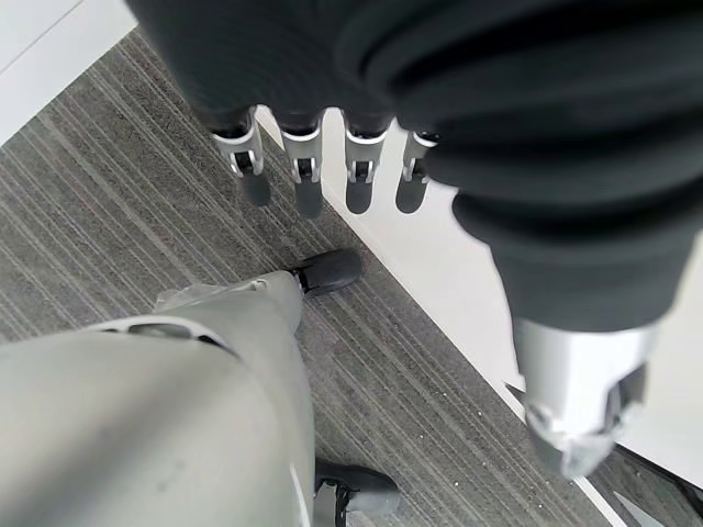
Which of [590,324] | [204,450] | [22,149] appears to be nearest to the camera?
[590,324]

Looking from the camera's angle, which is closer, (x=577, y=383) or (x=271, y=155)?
(x=577, y=383)

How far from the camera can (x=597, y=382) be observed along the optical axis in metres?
0.068

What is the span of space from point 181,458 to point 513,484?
70.2cm

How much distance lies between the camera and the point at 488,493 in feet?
2.024

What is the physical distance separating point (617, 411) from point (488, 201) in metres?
0.056

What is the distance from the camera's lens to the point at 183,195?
58.4cm

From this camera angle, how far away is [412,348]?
24.01 inches

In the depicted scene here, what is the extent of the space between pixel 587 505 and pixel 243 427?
0.772m

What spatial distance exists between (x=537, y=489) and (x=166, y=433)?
732mm

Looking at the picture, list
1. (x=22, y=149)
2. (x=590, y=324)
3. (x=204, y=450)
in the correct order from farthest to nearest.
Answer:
(x=22, y=149) > (x=204, y=450) > (x=590, y=324)

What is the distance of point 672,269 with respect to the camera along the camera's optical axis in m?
0.050

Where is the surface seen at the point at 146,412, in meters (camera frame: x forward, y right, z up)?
(0.085, -0.053, -0.032)

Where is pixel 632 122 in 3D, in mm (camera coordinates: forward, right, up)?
(39, 32, 18)

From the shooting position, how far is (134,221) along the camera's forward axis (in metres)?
0.580

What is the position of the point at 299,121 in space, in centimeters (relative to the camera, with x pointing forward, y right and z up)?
(13.1, -2.2, 6.1)

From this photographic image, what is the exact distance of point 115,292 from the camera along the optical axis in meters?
0.583

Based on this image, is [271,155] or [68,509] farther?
[271,155]

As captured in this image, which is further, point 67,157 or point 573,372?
point 67,157

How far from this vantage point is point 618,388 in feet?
0.221

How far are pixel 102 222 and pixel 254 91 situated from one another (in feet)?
2.160

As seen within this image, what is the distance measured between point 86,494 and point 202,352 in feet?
0.204

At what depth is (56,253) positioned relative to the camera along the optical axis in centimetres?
57.6
